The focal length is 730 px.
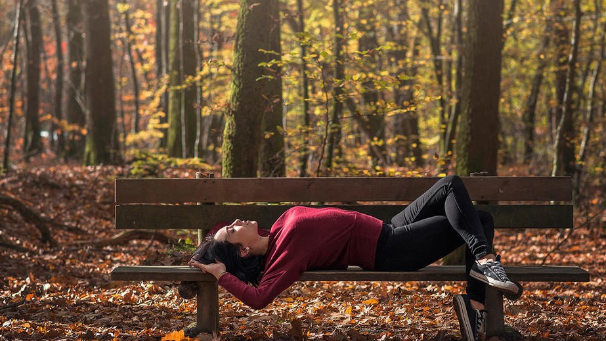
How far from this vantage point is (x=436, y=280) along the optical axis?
4595 millimetres

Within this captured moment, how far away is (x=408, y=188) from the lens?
18.2 ft

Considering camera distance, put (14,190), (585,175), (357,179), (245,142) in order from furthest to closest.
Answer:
1. (585,175)
2. (14,190)
3. (245,142)
4. (357,179)

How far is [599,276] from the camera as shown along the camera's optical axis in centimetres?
793

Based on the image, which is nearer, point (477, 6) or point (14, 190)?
point (477, 6)

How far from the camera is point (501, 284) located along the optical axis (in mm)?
4226

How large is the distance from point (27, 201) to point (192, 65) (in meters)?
5.64

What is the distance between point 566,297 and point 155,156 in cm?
811

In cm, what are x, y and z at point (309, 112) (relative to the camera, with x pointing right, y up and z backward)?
(11, 98, -1225)

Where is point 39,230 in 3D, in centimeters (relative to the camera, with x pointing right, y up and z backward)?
(-346, -79, -979)

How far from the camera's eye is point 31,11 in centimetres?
2082

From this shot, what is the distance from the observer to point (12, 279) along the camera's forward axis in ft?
23.4

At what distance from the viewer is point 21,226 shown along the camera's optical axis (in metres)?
9.86

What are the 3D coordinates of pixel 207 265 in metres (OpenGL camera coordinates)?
(-0.60, -0.60, -4.64)

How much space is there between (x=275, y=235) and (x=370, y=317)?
1351mm

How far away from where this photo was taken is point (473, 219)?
4648 millimetres

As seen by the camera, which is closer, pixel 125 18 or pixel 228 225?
pixel 228 225

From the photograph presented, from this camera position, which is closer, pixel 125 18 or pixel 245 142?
pixel 245 142

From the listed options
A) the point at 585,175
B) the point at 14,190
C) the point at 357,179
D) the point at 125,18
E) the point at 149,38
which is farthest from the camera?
the point at 149,38

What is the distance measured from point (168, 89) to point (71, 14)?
436cm

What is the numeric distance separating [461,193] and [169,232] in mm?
5929

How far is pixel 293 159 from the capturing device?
1413cm

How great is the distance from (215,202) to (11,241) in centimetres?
443
